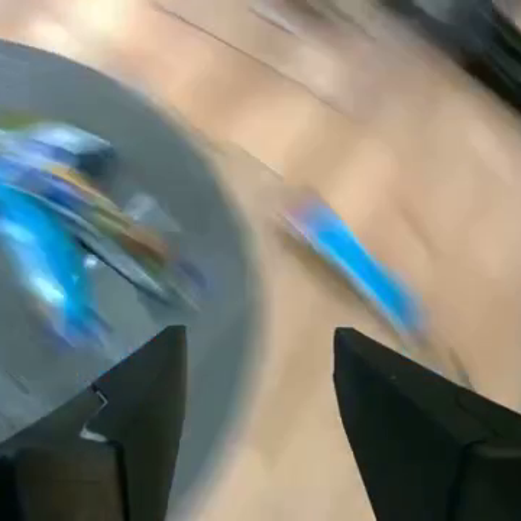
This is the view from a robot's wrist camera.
Input: Fingertips to the bars near [42, 246]: how far in millimetres? Leave out the unit.
Output: 207
